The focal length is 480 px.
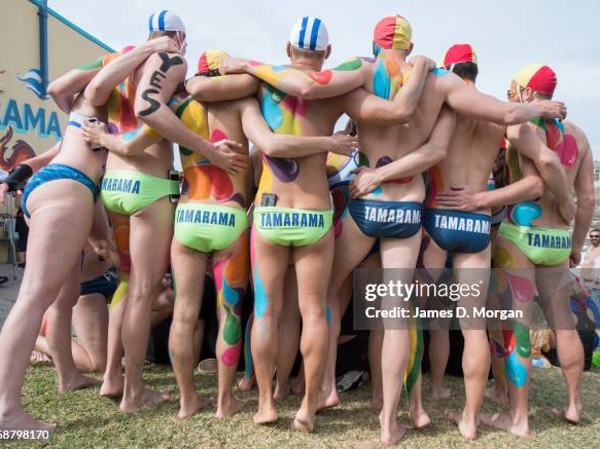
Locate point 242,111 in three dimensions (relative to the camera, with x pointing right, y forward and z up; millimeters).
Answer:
(-343, 2853, 673)

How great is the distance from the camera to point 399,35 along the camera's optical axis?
294 cm

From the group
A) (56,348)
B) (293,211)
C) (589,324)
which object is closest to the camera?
(293,211)

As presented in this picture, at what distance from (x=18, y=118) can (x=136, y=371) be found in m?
9.14

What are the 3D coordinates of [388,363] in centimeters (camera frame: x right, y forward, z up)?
(52, 283, -82)

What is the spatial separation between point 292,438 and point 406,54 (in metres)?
2.42

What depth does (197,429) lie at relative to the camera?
2.83m

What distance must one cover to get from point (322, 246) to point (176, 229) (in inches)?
35.2

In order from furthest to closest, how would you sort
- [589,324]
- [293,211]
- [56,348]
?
1. [589,324]
2. [56,348]
3. [293,211]

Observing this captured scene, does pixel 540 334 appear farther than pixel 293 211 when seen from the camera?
Yes

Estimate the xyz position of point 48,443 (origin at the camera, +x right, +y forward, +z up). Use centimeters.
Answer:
(-136, 260, -119)

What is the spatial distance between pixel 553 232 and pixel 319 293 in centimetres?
161

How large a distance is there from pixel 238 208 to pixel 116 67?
1149 mm

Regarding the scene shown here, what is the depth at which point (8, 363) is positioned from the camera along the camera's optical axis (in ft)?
8.53

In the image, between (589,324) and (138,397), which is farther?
(589,324)

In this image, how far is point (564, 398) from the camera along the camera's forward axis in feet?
12.3

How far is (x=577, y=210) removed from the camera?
348cm

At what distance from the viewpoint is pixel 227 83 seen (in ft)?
9.04

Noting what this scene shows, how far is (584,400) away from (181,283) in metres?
3.20

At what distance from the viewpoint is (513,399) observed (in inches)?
121

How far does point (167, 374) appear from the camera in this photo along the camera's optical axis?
12.7ft

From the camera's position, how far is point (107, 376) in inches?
127

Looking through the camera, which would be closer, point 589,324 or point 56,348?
point 56,348
